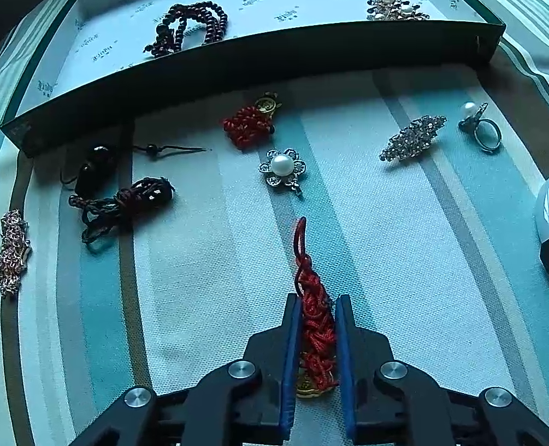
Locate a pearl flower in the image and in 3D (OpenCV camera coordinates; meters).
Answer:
[284,168], at (0.004, -0.024, 0.150)

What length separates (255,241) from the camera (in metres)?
0.143

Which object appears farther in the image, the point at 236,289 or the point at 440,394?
the point at 236,289

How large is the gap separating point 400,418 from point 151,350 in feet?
0.337

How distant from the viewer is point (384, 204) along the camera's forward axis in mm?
145

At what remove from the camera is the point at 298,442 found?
106mm

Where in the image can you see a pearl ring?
(480, 127)

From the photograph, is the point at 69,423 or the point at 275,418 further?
the point at 69,423

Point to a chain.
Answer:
[11, 258]

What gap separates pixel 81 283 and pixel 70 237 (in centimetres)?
2.7

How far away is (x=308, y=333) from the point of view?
111mm

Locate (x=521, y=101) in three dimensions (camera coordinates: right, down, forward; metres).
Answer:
(0.160, -0.082, 0.167)

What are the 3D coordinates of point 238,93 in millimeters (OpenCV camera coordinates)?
(-22, -74, 182)

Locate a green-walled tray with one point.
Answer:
(264, 56)

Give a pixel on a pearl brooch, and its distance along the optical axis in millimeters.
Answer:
(394, 7), 191 millimeters

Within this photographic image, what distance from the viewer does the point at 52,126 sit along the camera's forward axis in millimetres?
165

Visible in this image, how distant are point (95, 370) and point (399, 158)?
174mm

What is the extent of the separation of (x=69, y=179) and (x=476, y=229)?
218 mm

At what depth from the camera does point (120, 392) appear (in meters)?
0.119

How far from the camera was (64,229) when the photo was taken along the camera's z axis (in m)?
0.155

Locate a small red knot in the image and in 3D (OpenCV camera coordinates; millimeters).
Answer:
(247, 123), at (-14, -48, 159)

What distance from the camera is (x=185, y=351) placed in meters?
0.125

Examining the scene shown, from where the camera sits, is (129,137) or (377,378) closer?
(377,378)
